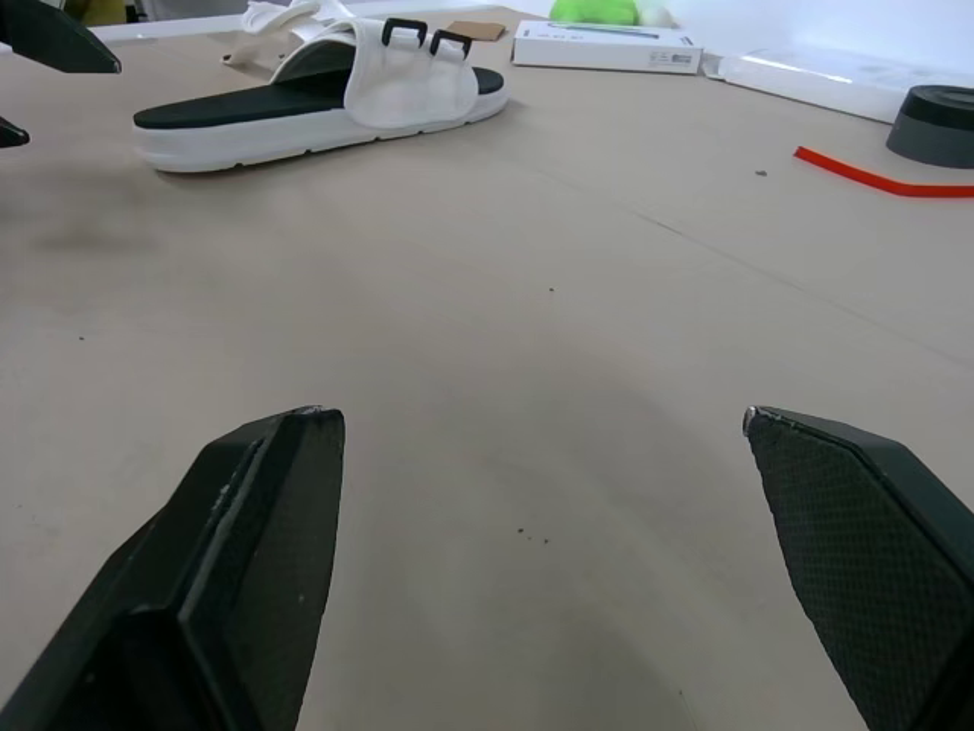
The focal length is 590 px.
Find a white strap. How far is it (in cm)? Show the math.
Position in the image: (401, 84)
Edge pixels: (365, 123), (388, 38)
Span in the image = sqrt((388 - 365)^2 + (123 - 38)^2) = 88 px
Actual span: about 5.1 cm
Distance = focal length * actual span / span in the image = 590 * 5.1 / 88 = 34.2 cm
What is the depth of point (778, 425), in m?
0.090
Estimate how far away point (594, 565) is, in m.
0.144
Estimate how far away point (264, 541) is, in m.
0.062
